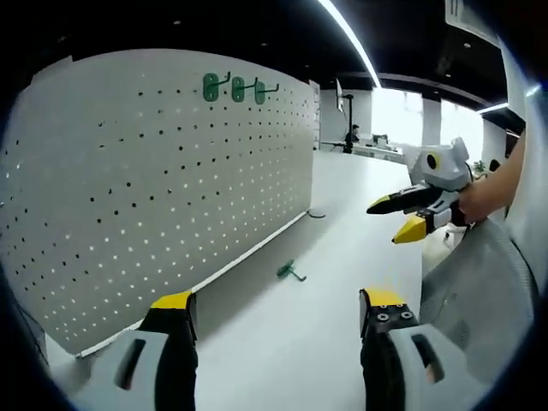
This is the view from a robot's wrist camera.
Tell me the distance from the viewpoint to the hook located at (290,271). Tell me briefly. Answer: About 323 millimetres.
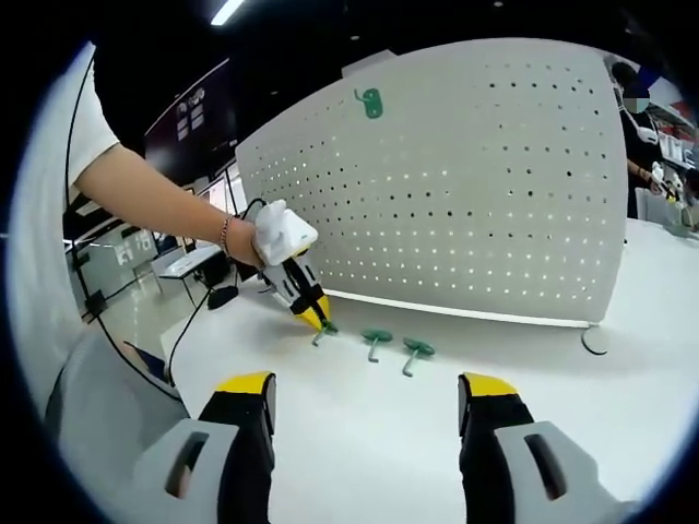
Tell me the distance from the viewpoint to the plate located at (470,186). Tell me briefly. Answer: About 241 millimetres.
